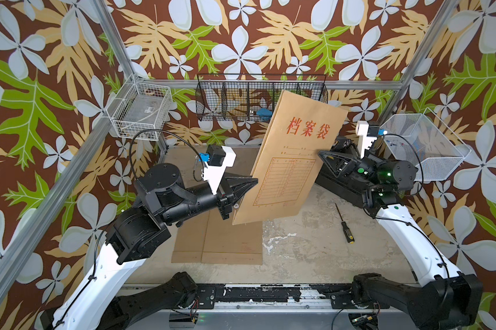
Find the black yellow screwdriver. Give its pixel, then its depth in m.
(348, 234), 0.880 m
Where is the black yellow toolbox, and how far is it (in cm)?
(348, 187), 92.1 cm
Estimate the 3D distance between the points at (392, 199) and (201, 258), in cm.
68.9
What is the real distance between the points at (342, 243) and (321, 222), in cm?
11.5
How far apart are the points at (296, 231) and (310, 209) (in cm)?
12.8
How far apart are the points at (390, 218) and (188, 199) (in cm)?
46.8
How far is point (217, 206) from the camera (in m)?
0.432
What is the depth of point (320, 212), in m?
0.974
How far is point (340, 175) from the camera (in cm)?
53.2
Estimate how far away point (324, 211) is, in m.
0.979
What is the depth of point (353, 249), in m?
0.866
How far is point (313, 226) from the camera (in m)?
0.932
